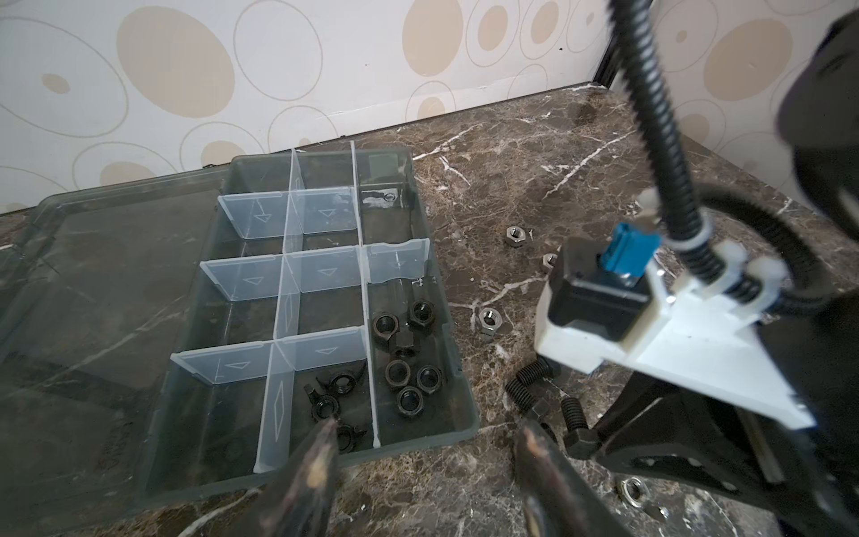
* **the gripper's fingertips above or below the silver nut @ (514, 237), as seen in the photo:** Below.
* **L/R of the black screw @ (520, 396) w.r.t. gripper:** Right.
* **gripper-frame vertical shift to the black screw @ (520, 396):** Down 4 inches.
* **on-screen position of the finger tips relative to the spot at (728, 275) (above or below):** Below.
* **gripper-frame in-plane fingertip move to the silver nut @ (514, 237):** Right 4 inches, down 2 inches.
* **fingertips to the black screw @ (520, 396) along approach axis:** 4 inches.
